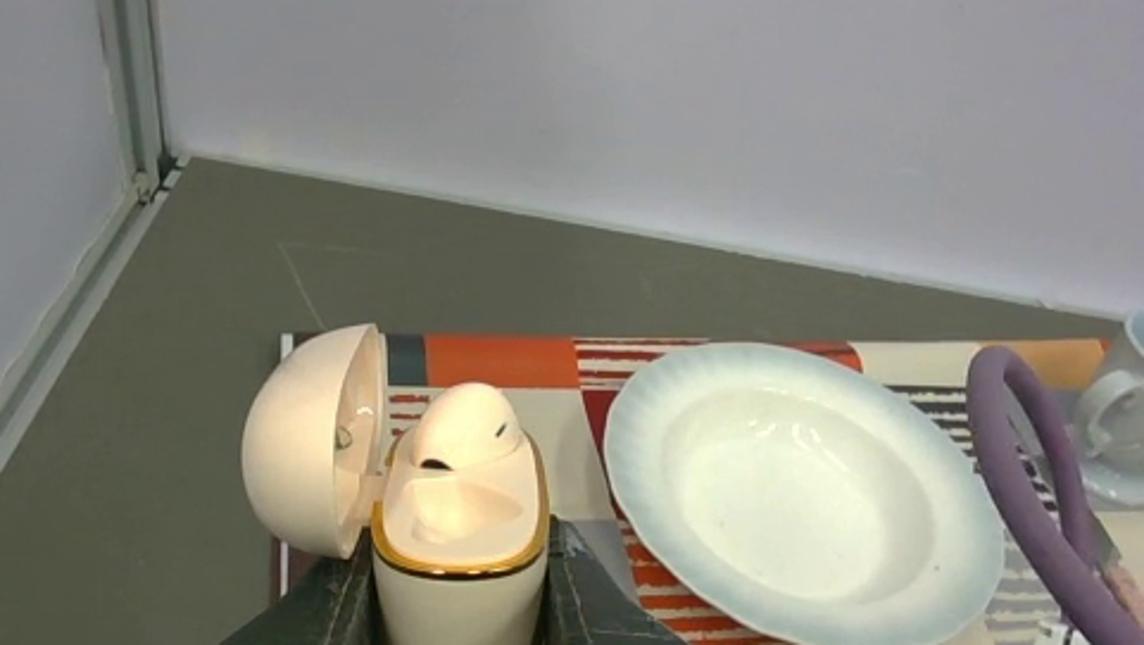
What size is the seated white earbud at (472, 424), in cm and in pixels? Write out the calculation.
True size ≈ 1.6 cm
Edge pixels: (415, 443), (512, 411)
Size in pixels = sqrt((512 - 415)^2 + (443 - 411)^2) = 102 px
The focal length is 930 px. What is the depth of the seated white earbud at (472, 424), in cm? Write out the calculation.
Distance from the camera = focal length * true size / size in pixels = 930 * 1.6 / 102 = 14.6 cm
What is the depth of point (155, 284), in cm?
58.5
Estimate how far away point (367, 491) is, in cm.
12.9
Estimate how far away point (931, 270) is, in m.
0.716
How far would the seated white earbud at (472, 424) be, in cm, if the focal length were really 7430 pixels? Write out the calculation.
Distance from the camera = focal length * true size / size in pixels = 7430 * 1.6 / 102 = 116.5 cm
